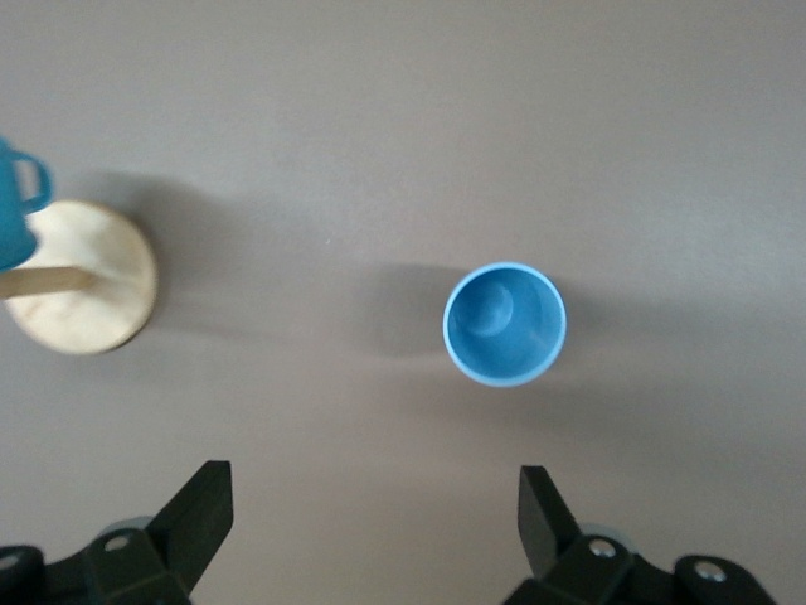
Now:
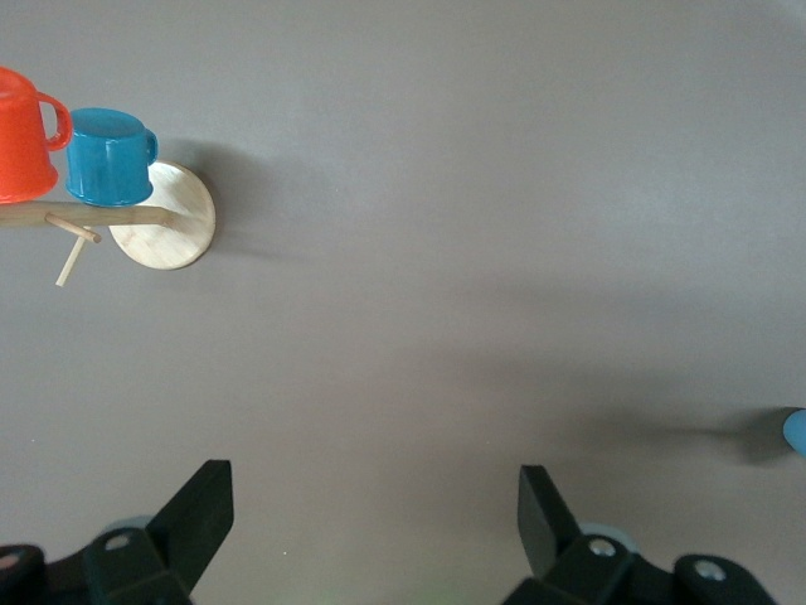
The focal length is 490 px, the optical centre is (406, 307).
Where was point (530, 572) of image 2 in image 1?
on the gripper
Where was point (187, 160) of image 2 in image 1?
[115, 200]
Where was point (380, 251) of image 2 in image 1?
[390, 327]
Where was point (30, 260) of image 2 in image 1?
out of view
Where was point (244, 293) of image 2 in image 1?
[198, 385]
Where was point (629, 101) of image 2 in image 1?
[748, 113]
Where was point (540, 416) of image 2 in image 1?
hidden
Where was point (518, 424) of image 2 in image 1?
hidden
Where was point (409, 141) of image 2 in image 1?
[432, 172]
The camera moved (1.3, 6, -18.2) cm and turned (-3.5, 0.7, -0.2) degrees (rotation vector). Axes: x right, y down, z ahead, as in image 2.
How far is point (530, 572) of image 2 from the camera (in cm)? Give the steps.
In image 1: it moves with the camera, so can't triangulate
Estimated depth ~ 68.3 cm
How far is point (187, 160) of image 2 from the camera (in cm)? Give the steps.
In image 1: (115, 200)
Lens distortion: small
With the camera's turn undone = (115, 200) rotated by (3.5, -0.7, 0.2) degrees = (103, 166)
Parallax in x = 103 - 187 = -84 px
Pixels from centre = 103 - 406 = -303 px
Depth = (focal length * move right - pixels from centre * move ahead) / parallax = (490 * 1.3 - (-303) * (-18.2)) / (-84) = (637 - 5514.6) / (-84) = -4877.6 / (-84) = 58.1 cm
